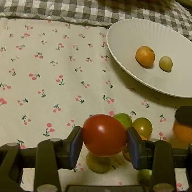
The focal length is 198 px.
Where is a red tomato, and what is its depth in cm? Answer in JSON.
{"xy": [104, 135], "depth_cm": 14.3}
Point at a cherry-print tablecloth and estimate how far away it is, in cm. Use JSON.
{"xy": [1, 78], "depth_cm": 26.3}
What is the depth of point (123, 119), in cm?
23.9
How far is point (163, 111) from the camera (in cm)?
29.2
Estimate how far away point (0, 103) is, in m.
0.236
